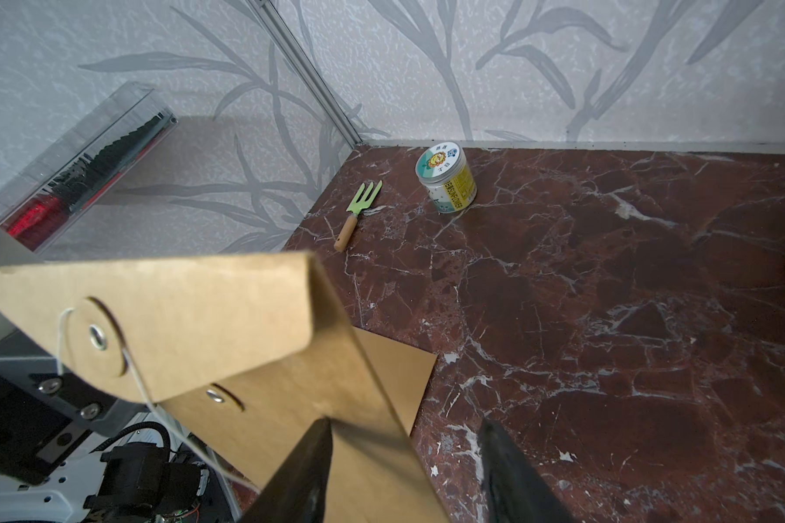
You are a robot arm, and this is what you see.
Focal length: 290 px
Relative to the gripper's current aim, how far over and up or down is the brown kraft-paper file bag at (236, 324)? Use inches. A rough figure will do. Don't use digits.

Left one inch / up two inches

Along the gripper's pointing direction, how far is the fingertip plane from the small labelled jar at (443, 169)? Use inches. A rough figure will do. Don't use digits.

Seventeen inches

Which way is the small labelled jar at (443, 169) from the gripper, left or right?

Right

